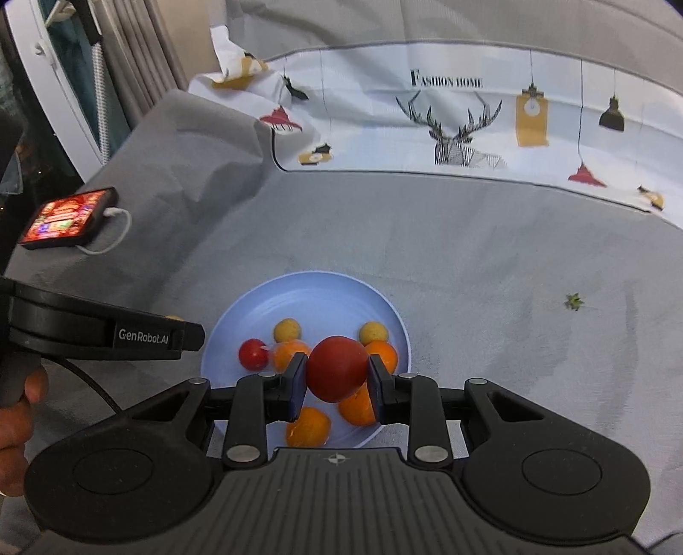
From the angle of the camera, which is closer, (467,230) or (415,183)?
(467,230)

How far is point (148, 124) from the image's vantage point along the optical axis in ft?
1.085

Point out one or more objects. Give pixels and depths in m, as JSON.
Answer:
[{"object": "large red tomato", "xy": [337, 374], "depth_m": 0.129}, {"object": "light blue plate", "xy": [316, 290], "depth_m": 0.342}, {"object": "phone", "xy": [68, 218], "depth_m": 0.258}, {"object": "small red tomato", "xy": [252, 353], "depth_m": 0.291}]

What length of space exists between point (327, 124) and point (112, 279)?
46.4 centimetres

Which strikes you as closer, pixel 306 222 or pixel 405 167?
pixel 306 222

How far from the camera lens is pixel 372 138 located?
1.748 ft

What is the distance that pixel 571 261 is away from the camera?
31.6 cm

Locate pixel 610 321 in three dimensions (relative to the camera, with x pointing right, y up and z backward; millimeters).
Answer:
(301, -38, -257)

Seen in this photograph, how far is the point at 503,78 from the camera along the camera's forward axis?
399 millimetres

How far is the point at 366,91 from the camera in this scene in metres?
0.492

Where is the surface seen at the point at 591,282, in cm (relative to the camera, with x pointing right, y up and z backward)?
(30.1, 0.5, -29.2)

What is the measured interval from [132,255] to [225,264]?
0.128m

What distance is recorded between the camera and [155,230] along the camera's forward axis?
0.316 m

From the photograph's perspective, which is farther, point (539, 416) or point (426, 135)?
point (426, 135)

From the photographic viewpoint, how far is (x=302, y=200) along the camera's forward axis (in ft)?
1.521

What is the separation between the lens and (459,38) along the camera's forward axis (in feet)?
1.250

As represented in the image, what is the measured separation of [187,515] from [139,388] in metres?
0.330

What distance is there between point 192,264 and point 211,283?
1.78 inches
